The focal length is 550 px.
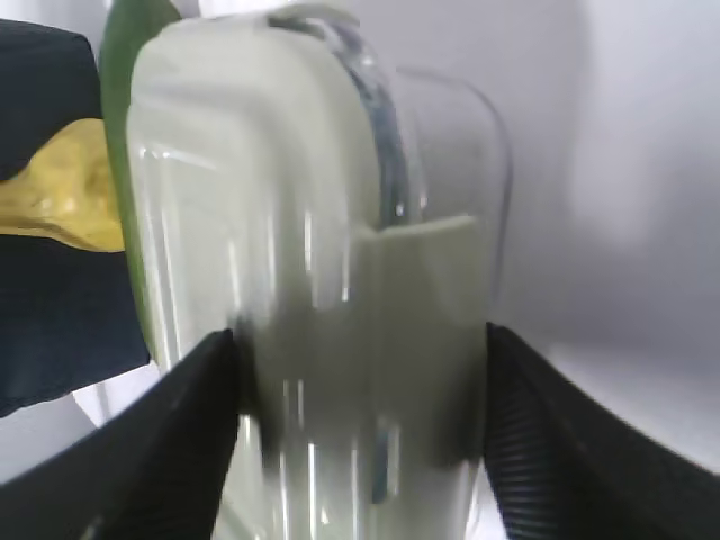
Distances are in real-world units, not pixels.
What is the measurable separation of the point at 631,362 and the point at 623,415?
0.01 meters

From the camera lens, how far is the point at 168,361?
0.505 feet

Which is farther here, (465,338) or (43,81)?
(43,81)

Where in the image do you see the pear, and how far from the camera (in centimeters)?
[66,192], 27.2 centimeters

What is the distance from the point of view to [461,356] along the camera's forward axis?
3.91 inches

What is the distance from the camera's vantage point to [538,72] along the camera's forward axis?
11.7cm

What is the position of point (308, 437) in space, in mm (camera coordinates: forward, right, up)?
(100, -10, -34)

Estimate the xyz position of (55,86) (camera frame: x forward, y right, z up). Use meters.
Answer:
(0.311, -0.171, 0.091)

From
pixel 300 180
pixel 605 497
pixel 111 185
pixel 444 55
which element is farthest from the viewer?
pixel 111 185

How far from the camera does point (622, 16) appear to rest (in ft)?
0.33

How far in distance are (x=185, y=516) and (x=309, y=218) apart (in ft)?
0.16

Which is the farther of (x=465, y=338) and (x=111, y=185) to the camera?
(x=111, y=185)

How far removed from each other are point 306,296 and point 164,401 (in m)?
0.03

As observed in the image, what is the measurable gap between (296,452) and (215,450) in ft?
0.05

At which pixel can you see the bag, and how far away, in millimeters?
[55, 326], 325 millimeters

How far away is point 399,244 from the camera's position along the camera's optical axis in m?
0.09

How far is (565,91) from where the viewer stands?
11.3 cm

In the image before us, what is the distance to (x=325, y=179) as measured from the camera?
0.09 meters

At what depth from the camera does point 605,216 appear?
112 millimetres
